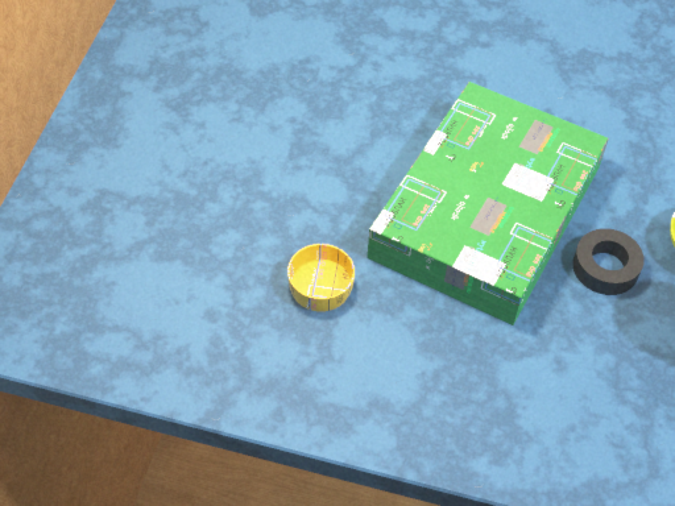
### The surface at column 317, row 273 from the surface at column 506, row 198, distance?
17.9 centimeters

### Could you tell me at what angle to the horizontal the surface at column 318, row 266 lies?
1 deg

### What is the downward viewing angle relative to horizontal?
54 deg

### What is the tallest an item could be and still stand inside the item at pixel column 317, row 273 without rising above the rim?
1.9 centimeters

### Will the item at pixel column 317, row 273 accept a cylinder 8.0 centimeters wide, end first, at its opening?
No

